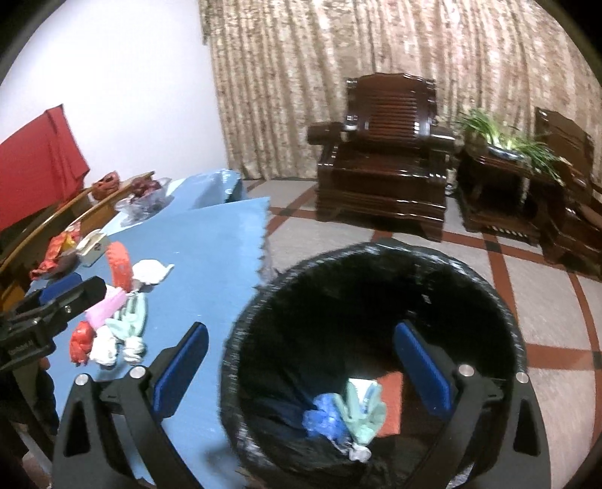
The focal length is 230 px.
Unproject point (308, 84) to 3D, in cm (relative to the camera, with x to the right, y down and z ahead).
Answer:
(6.6, -158.9, 169.6)

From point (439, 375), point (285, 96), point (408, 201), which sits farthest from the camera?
point (285, 96)

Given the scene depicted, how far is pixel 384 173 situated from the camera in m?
1.135

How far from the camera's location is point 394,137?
1.440 meters

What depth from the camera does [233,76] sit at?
6.146 feet

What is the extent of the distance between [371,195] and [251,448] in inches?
50.57

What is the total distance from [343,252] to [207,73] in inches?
111.45

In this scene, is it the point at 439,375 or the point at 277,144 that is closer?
the point at 439,375

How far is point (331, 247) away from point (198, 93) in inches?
88.25

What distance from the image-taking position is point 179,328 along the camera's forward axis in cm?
29.4

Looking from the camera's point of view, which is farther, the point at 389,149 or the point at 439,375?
the point at 389,149

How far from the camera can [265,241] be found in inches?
18.35

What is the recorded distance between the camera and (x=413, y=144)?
1.385 meters

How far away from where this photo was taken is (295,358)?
319 mm

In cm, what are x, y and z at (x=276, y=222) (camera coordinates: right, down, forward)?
(-17.3, -23.8, 159.3)

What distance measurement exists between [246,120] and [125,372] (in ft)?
8.427

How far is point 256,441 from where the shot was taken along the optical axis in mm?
147

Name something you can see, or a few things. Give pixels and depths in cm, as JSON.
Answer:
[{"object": "bin", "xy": [376, 339], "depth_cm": 37.6}]
